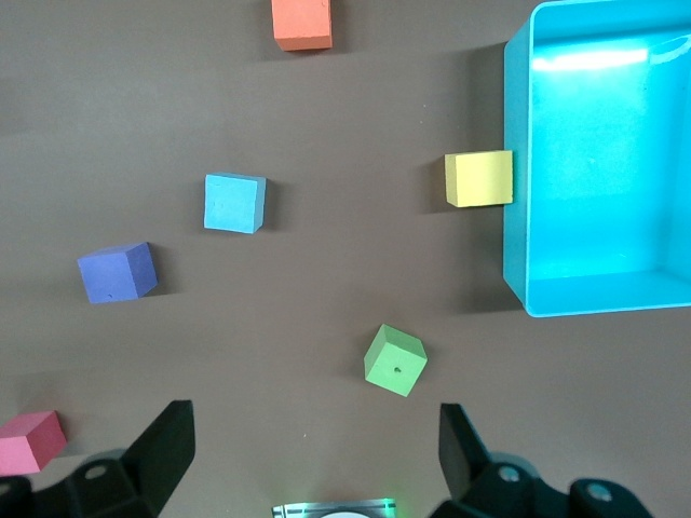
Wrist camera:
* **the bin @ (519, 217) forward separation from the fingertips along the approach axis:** 32.1 cm
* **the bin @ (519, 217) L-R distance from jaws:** 21.0 cm to the right
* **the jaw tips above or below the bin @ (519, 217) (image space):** below
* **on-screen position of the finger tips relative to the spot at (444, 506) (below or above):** above
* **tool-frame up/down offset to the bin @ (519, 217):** 7.2 cm up
